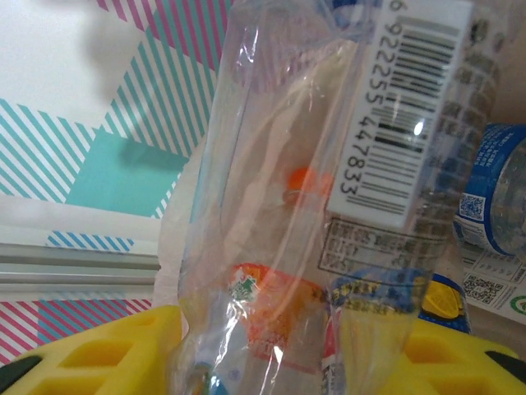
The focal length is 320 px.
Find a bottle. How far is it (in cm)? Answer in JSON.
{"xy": [490, 218], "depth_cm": 13.8}
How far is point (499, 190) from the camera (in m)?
0.133
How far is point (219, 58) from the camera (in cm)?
26.3
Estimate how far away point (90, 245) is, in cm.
35.0
